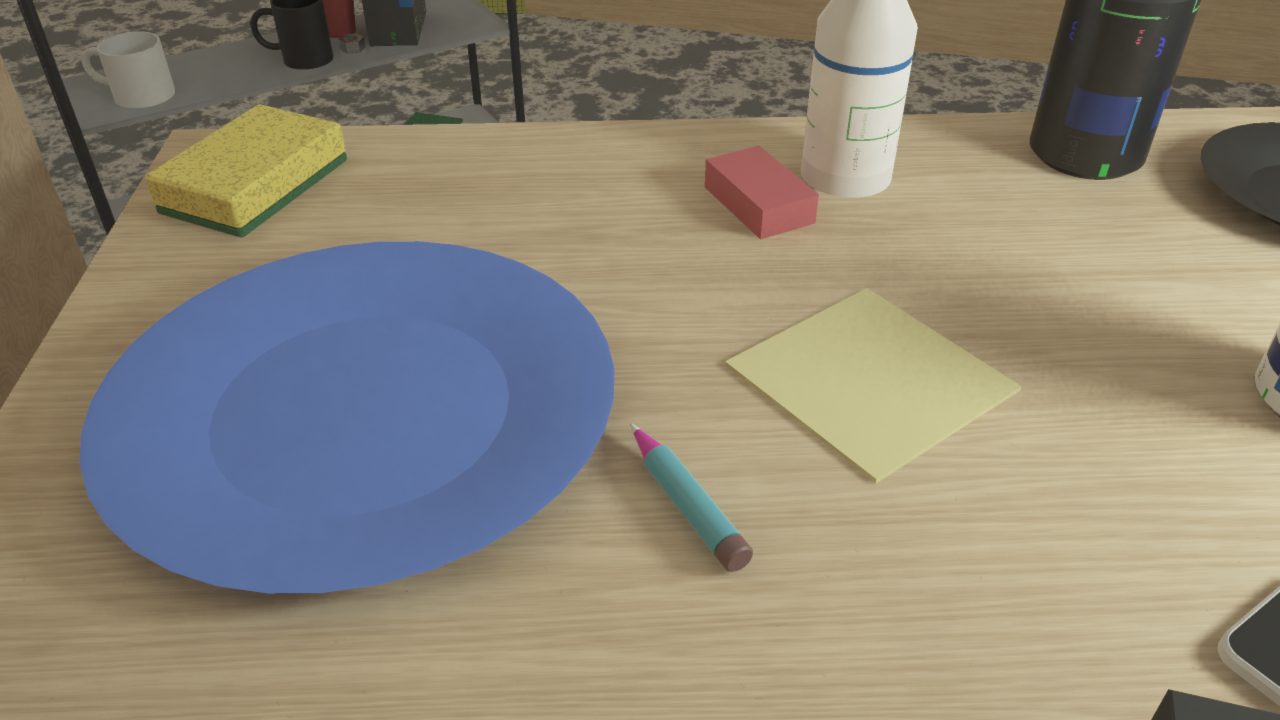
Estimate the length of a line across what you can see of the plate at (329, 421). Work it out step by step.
Real span ~ 24.9 cm
Edge pixels: (84, 483), (609, 351)
Apparent span = sqrt((609 - 84)**2 + (483 - 351)**2) = 541 px
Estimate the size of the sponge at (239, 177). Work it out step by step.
Real span ~ 11.8 cm
Edge pixels: (175, 218), (329, 121)
Apparent span = sqrt((329 - 175)**2 + (218 - 121)**2) = 182 px
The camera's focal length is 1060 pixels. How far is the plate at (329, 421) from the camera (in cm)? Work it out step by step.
Depth = focal length * real span / apparent span = 1060 * 24.9 / 541 = 48.8 cm
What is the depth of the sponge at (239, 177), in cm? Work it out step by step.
Depth = focal length * real span / apparent span = 1060 * 11.8 / 182 = 68.7 cm
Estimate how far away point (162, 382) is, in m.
0.535
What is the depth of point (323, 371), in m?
0.554
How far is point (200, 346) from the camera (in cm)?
55.8
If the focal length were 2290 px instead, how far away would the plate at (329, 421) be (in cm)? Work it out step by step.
Depth = focal length * real span / apparent span = 2290 * 24.9 / 541 = 105.4 cm
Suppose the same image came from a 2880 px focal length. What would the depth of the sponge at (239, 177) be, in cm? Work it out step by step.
Depth = focal length * real span / apparent span = 2880 * 11.8 / 182 = 186.7 cm
